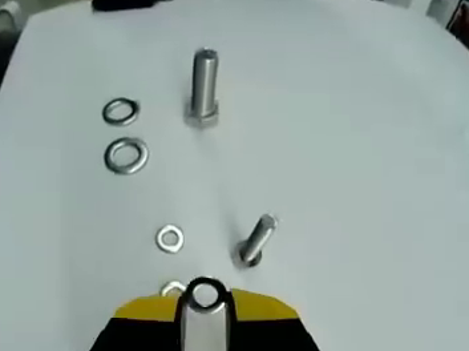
- How wide do my fingers need to spread to hold the small steel washer at pixel x=124, y=142? A rough figure will do.
- 4 centimetres.
